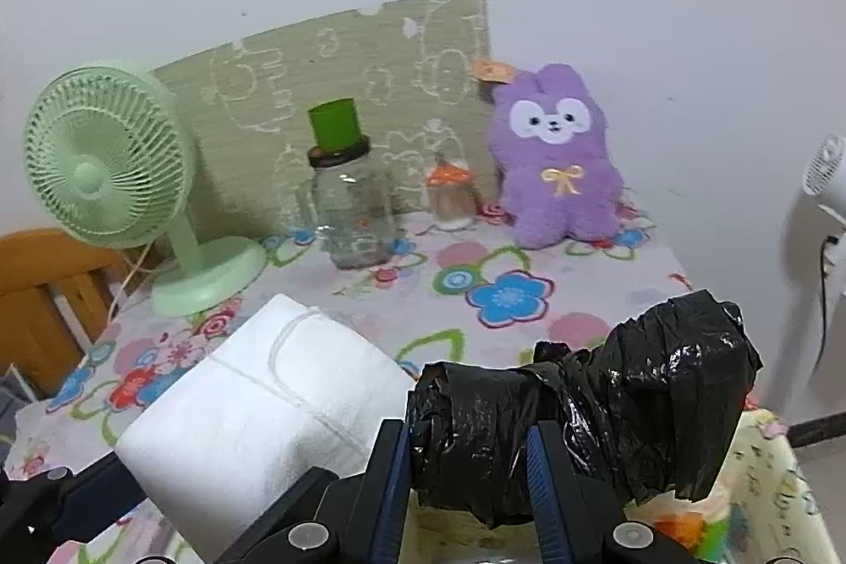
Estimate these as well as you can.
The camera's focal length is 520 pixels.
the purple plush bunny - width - 0.12 m.
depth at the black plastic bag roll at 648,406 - 0.12 m.
